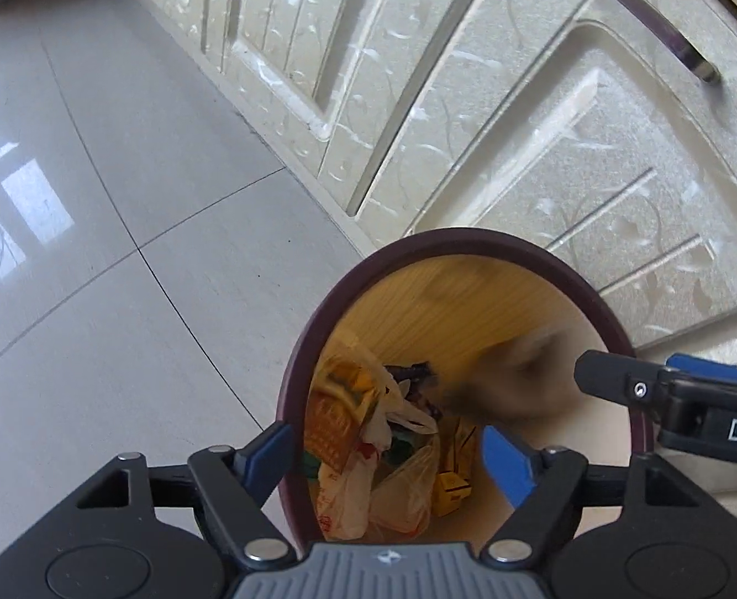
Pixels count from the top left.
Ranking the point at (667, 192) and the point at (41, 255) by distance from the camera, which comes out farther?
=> That's the point at (41, 255).
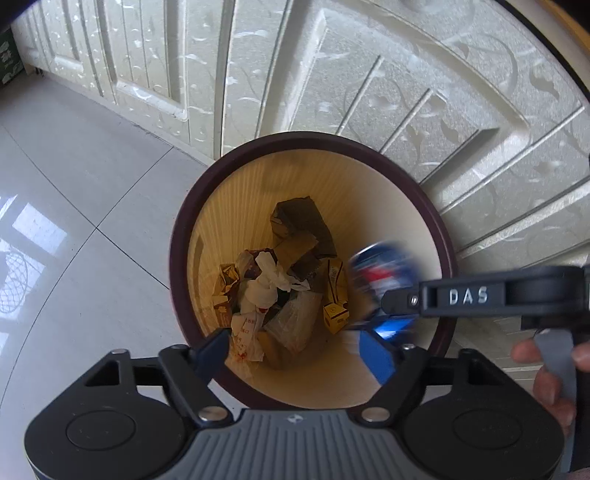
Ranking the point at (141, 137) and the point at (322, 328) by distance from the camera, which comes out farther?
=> That's the point at (141, 137).
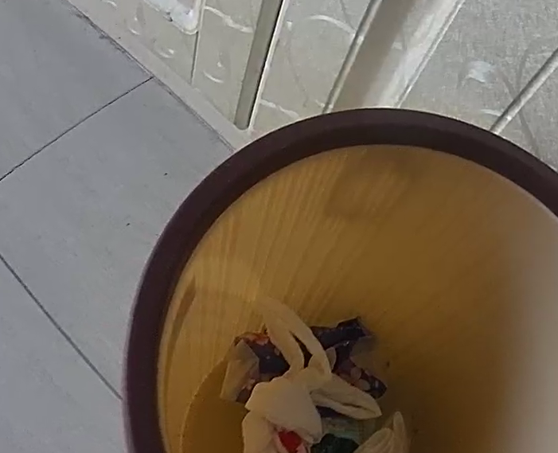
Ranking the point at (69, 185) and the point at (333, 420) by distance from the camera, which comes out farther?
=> That's the point at (69, 185).
